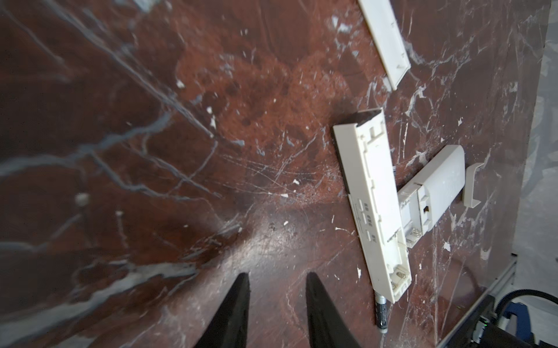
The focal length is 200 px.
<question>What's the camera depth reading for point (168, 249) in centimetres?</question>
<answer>9.3</answer>
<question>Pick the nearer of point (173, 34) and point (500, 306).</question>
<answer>point (173, 34)</answer>
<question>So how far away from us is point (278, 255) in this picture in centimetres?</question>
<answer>12.6</answer>
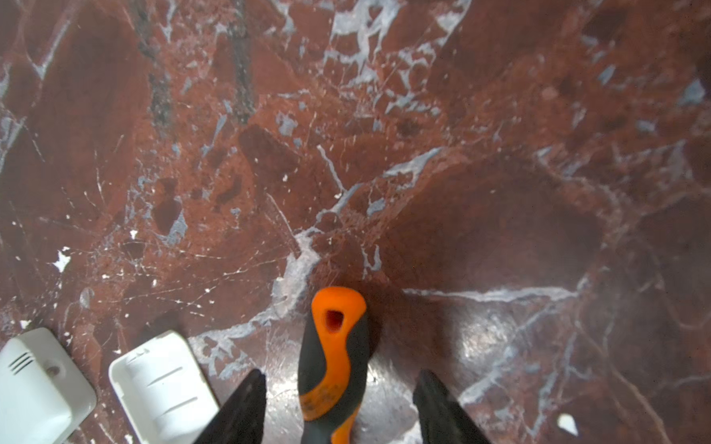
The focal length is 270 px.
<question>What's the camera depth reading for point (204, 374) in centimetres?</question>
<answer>12.5</answer>
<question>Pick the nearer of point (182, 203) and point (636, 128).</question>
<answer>point (636, 128)</answer>
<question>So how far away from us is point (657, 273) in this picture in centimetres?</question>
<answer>9.5</answer>
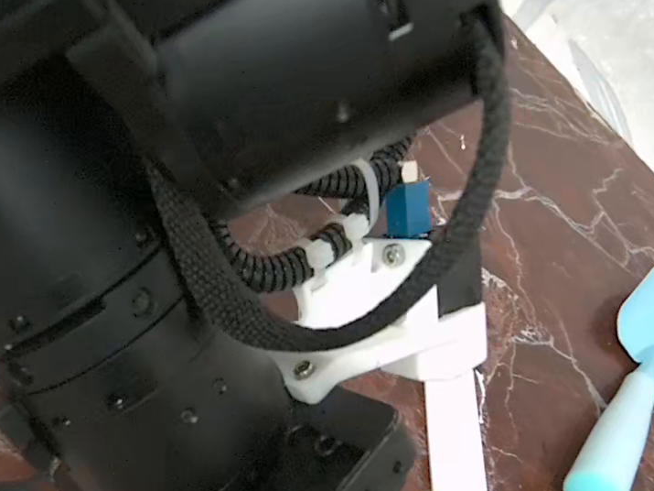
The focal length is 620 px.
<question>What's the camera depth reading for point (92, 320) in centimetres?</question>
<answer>11.7</answer>
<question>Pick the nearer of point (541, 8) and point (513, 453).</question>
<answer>point (513, 453)</answer>
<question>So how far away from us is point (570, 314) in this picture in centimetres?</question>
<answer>37.2</answer>
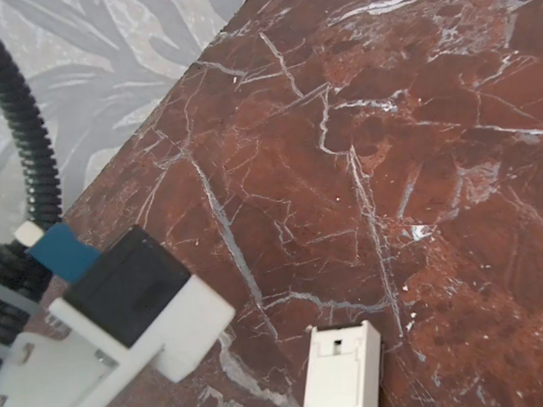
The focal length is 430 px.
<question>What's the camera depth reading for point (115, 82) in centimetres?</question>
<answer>57.9</answer>
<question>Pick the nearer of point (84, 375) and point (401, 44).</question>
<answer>point (84, 375)</answer>
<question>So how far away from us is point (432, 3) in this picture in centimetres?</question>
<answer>34.1</answer>
